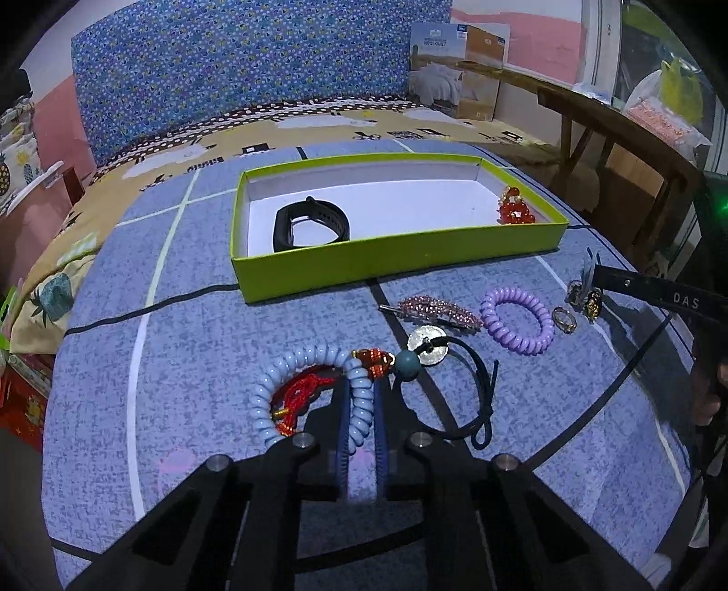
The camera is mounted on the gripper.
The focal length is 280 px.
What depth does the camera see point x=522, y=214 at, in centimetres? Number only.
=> 22.5
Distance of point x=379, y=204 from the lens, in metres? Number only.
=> 0.244
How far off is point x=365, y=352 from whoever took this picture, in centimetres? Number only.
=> 13.5
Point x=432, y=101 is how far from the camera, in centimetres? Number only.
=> 107.3
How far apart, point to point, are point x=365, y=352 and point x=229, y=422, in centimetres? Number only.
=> 7.5
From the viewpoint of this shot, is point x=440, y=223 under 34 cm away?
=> yes
